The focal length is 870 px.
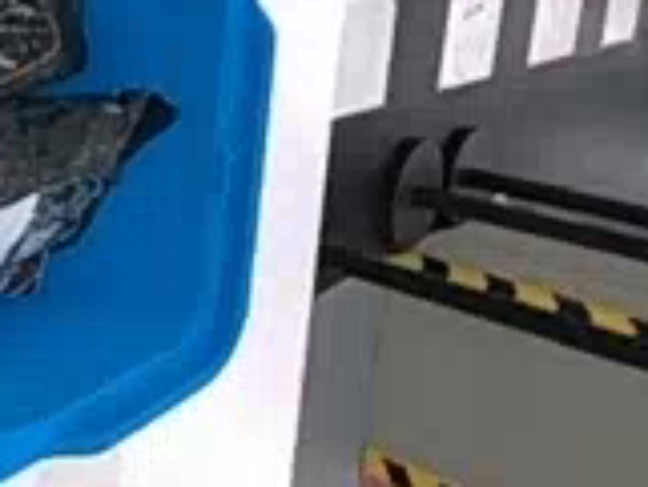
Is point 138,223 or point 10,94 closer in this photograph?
point 10,94

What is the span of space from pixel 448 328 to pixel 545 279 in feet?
0.948

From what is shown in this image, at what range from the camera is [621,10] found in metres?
4.055

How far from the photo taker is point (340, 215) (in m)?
2.224

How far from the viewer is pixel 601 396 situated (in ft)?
7.694

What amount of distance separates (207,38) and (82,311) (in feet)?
0.320

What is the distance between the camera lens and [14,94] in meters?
0.225

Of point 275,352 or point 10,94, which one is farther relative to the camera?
point 275,352

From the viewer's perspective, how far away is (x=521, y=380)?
244.6 cm

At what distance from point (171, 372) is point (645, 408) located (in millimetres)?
2209

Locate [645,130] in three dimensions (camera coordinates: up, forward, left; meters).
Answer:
(0.646, 5.242, -1.789)

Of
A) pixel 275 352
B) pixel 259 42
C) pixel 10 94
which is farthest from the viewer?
pixel 275 352

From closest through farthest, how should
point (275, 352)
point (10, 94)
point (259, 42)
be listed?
1. point (10, 94)
2. point (259, 42)
3. point (275, 352)

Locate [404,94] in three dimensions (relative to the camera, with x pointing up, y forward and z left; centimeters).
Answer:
(39.6, 235.6, -20.2)

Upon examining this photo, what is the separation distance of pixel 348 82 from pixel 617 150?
2995 millimetres

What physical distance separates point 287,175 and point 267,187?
0.017 metres

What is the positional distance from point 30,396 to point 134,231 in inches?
2.84

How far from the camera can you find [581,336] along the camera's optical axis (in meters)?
1.541

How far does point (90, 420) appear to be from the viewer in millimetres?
246

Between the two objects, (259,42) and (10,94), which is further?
(259,42)

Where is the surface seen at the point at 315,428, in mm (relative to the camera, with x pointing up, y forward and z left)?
(-504, 2414, 32)

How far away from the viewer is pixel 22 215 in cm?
21.7

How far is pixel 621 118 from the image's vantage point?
15.223 feet
